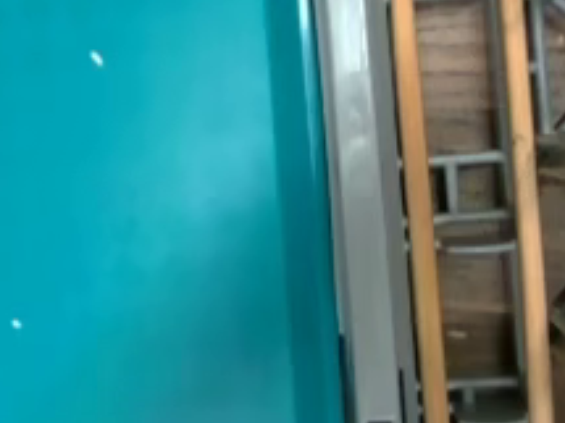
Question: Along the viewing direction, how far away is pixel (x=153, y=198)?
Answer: 29.7 centimeters.

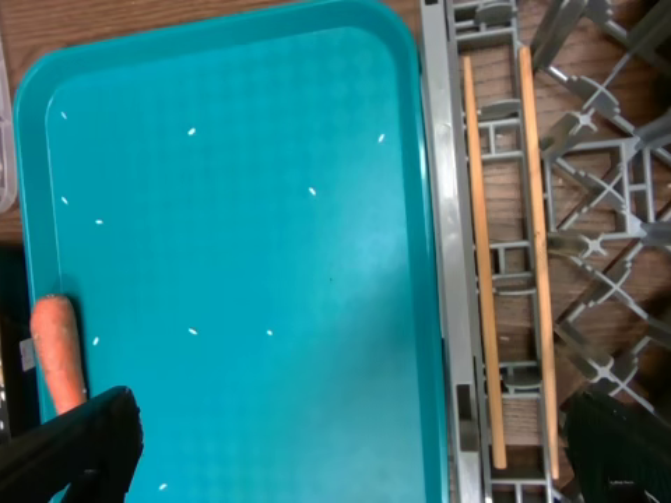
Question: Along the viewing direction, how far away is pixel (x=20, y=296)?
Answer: 34.2 centimeters.

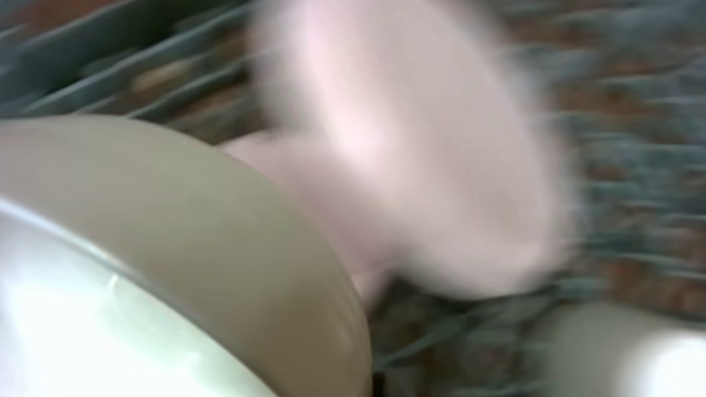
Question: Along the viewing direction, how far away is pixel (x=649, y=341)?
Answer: 19.9 centimeters.

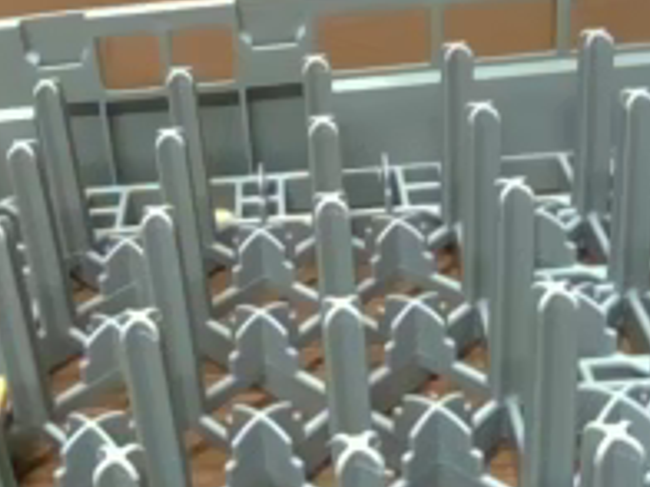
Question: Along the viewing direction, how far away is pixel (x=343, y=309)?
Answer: 34.5 centimeters.

